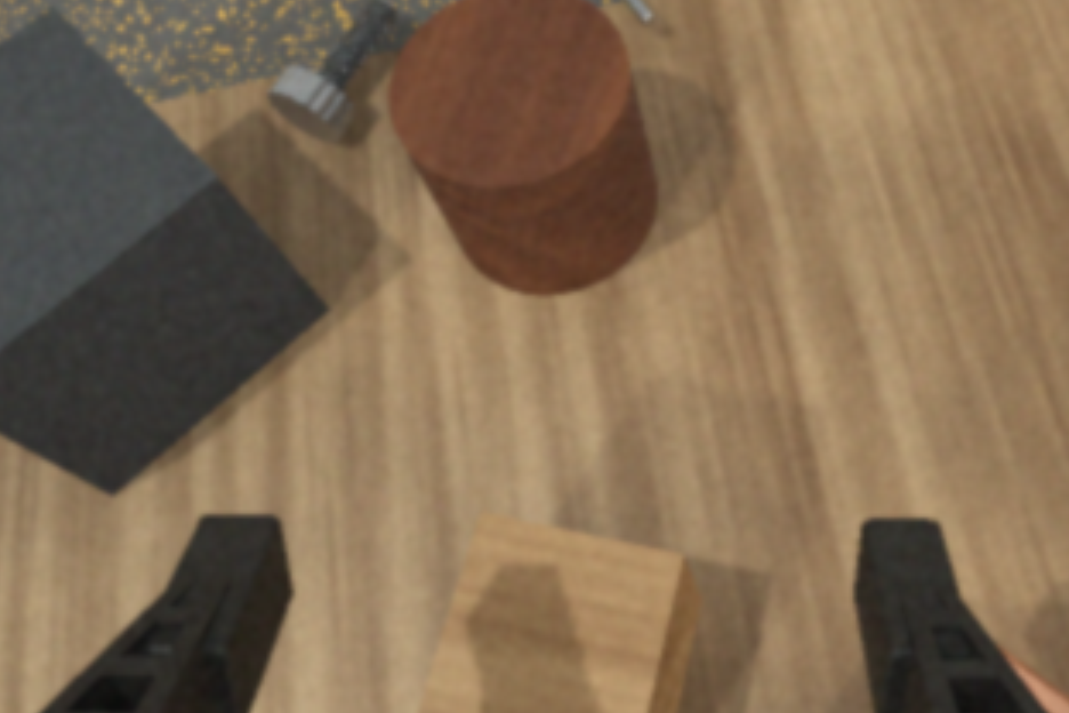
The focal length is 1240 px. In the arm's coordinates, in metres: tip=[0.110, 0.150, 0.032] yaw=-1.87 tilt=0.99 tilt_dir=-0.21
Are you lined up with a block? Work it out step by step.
Block: pixel (563, 653)
Going straight down, the gripper lands at: (630, 631)
Gap right in the image ≈ -0.011 m
Gap up in the image ≈ -0.003 m
Image right, in the arm's axes = (cos(yaw), sin(yaw)) = (cos(-1.87), sin(-1.87)) = (-0.295, -0.956)
Image up, in the arm's axes = (-sin(yaw), cos(yaw)) = (0.956, -0.295)
Move = gap right · image right + gap up · image up = -0.011 · (-0.295, -0.956) + (-0.003) · (0.956, -0.295) = (0.000, 0.011) m
Target = tip + move = (0.110, 0.150) + (0.000, 0.011) = (0.110, 0.161) m
Length of the move = √(0.000² + 0.011²) = 0.011 m
Lined up (within 0.02 m)? 0.011 < 0.02, so yes
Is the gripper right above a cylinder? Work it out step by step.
Cylinder: pixel (529, 135)
Going straight down, the gripper lands at: (630, 631)
Gap right in the image ≈ -0.020 m
Gap up in the image ≈ 0.090 m
Image right, in the arm's axes = (cos(yaw), sin(yaw)) = (cos(-1.87), sin(-1.87)) = (-0.295, -0.956)
Image up, in the arm's axes = (-sin(yaw), cos(yaw)) = (0.956, -0.295)
Move = gap right · image right + gap up · image up = -0.020 · (-0.295, -0.956) + 0.090 · (0.956, -0.295) = (0.092, -0.007) m
Target = tip + move = (0.110, 0.150) + (0.092, -0.007) = (0.202, 0.143) m
Length of the move = √(0.092² + (-0.007)²) = 0.092 m
Lined up (within 0.02 m)? 0.092 ≥ 0.02, so no
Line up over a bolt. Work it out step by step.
Bolt: pixel (320, 90)
Going straight down, the gripper lands at: (630, 631)
Gap right in the image ≈ -0.077 m
Gap up in the image ≈ 0.125 m
Image right, in the arm's axes = (cos(yaw), sin(yaw)) = (cos(-1.87), sin(-1.87)) = (-0.295, -0.956)
Image up, in the arm's axes = (-sin(yaw), cos(yaw)) = (0.956, -0.295)
Move = gap right · image right + gap up · image up = -0.077 · (-0.295, -0.956) + 0.125 · (0.956, -0.295) = (0.142, 0.037) m
Target = tip + move = (0.110, 0.150) + (0.142, 0.037) = (0.252, 0.187) m
Length of the move = √(0.142² + 0.037²) = 0.147 m
Lined up before moving (within 0.02 m)? 0.147 ≥ 0.02, so no
